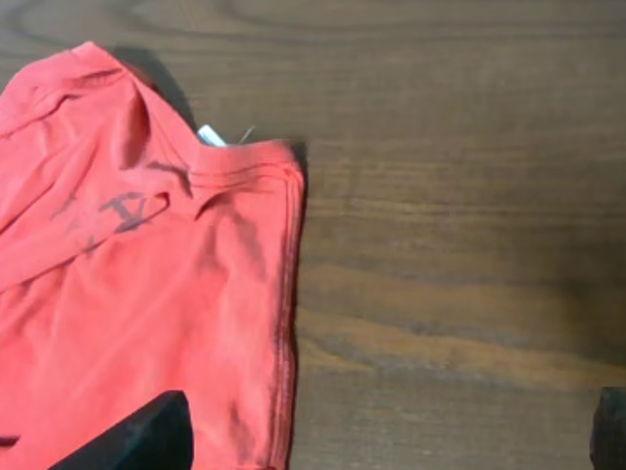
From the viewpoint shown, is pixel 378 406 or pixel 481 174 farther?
pixel 481 174

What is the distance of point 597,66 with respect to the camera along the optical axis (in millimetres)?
284

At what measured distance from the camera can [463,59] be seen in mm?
318

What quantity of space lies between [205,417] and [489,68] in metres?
0.239

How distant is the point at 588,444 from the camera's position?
0.218 metres

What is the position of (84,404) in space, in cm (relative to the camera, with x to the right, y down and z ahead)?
(-11.7, 8.8, 31.0)

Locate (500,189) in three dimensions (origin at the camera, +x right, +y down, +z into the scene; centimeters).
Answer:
(9.6, -2.3, 27.7)

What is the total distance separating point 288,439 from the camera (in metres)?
0.270

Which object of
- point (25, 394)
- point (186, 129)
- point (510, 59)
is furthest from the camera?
point (186, 129)

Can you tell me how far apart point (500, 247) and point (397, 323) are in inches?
2.45

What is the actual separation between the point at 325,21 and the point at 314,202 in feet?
0.439

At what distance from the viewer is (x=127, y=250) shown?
1.154 feet

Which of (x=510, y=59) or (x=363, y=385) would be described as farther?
(x=510, y=59)

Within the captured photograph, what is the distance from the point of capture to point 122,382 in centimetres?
30.6

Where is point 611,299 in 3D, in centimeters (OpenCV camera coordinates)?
(13.3, 2.9, 23.6)

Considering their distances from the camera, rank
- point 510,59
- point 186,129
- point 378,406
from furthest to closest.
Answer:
point 186,129
point 510,59
point 378,406

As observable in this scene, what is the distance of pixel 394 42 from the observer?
343 mm

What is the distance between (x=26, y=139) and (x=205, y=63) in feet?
0.473

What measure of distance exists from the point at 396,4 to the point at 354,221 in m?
0.153

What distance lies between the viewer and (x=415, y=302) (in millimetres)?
271

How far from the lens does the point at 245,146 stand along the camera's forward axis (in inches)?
13.03

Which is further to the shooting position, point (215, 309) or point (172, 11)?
point (172, 11)

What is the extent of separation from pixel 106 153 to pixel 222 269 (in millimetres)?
135
